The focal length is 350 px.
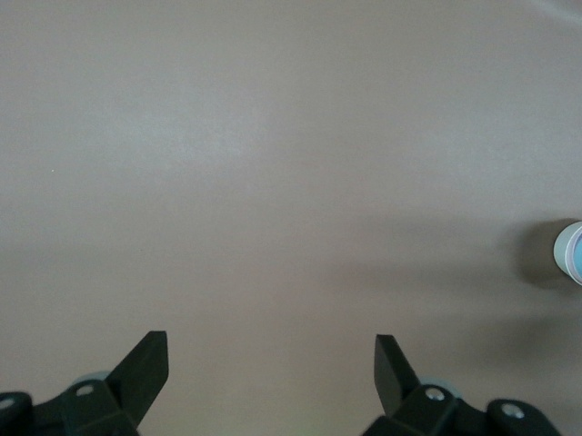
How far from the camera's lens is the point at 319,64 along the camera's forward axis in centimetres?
58.8

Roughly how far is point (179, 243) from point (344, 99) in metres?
0.380

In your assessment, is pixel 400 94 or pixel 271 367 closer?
pixel 400 94

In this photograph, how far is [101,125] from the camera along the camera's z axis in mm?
606

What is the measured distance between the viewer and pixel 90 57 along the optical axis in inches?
23.36

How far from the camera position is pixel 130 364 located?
0.396 feet

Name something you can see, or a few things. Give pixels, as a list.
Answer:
- blue bowl [573,253]

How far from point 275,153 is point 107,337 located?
0.458m

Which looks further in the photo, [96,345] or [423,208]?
[96,345]

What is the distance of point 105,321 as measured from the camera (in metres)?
0.644

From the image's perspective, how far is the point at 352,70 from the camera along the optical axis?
1.928ft

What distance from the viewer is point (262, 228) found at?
0.619 meters

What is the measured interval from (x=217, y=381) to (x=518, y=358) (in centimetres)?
55.1

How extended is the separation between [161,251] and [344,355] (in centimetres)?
38.0

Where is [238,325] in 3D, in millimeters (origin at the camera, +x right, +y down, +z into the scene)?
(-100, 189, 639)

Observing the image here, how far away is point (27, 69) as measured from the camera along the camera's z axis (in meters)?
0.598

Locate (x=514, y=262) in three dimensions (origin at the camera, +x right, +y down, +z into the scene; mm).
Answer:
(388, 71, 616)
